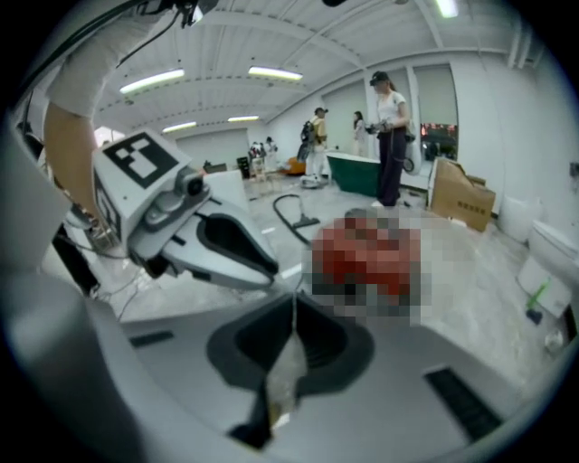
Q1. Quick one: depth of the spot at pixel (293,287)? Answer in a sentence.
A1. I'd estimate 0.68 meters.

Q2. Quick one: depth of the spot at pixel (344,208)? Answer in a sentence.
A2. I'd estimate 1.57 meters.

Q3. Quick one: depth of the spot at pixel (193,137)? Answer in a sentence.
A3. I'd estimate 4.40 meters.

